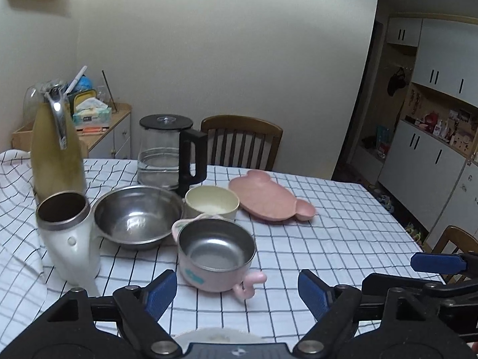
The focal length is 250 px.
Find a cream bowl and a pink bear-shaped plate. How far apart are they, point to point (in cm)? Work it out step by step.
Cream bowl: at (212, 202), depth: about 56.4 cm
Pink bear-shaped plate: at (269, 200), depth: about 65.2 cm
Offset across the image: about 14.0 cm
Depth offset = 65.2 - 56.4 = 8.8 cm
Total distance = sqrt(offset across the image^2 + depth offset^2) = sqrt(14.0^2 + 8.8^2) = 16.5 cm
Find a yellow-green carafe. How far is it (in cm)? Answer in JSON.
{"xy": [57, 152], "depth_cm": 42.2}
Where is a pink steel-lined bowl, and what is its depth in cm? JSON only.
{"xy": [216, 255], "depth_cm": 42.9}
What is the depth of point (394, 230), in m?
0.661
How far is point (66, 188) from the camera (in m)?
0.480
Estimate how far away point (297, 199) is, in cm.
64.1
